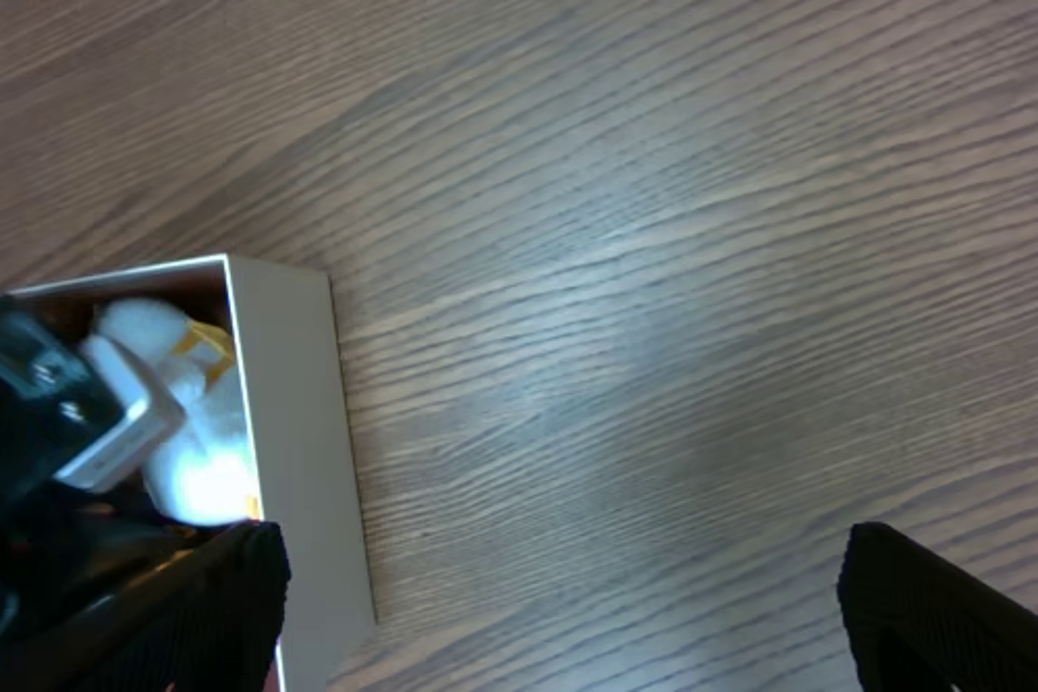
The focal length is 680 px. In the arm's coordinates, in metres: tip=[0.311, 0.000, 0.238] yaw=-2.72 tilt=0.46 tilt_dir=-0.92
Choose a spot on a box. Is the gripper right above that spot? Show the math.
Box: at (275, 296)
Going straight down, the gripper lands at: (608, 395)
Error right in the image ~ -0.149 m
Error up in the image ~ 0.047 m
Image right, in the arm's axes = (cos(yaw), sin(yaw)) = (cos(-2.72), sin(-2.72)) = (-0.912, -0.409)
Image up, in the arm's axes = (-sin(yaw), cos(yaw)) = (0.409, -0.912)
Move = error right * image right + error up * image up = -0.149 * (-0.912, -0.409) + 0.047 * (0.409, -0.912) = (0.155, 0.018) m
Goal = tip + move = (0.311, 0.000) + (0.155, 0.018) = (0.466, 0.018) m
Distance to move = sqrt(0.155**2 + 0.018**2) = 0.156 m
Lined up (within 0.02 m)? 0.156 >= 0.02, so no
